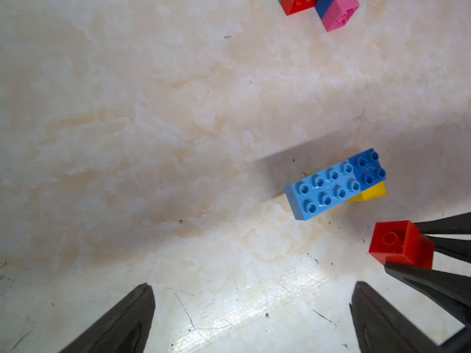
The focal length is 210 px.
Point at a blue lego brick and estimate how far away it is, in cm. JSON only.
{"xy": [333, 185], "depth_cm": 18.9}
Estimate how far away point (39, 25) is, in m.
0.201
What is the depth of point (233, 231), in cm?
21.7
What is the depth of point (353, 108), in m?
0.278
